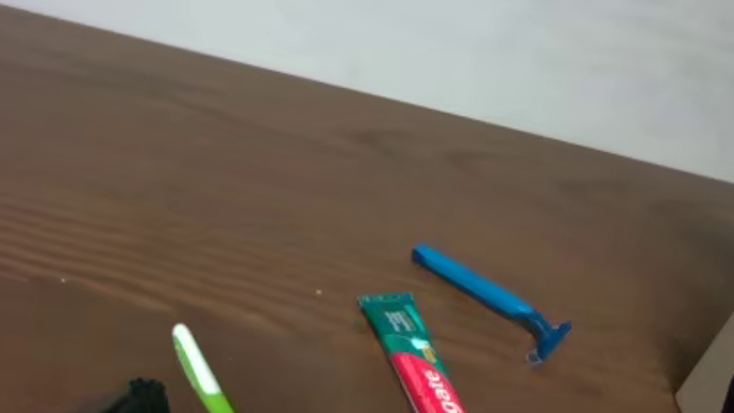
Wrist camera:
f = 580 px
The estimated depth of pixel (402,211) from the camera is 44.4 cm.
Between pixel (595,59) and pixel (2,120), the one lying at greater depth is pixel (595,59).
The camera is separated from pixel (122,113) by 48.8 cm.
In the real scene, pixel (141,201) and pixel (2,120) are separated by 13.7 cm, point to point.
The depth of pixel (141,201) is 39.8 cm.
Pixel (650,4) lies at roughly 52.0 cm from the camera.
